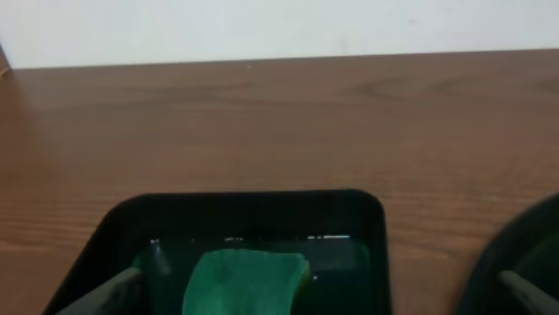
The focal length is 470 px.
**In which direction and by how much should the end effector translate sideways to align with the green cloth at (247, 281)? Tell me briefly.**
About 4.2 cm to the left.

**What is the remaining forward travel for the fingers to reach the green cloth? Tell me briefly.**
It's 13.7 cm.

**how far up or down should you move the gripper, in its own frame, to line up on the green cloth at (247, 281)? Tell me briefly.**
Move 12.8 cm down.

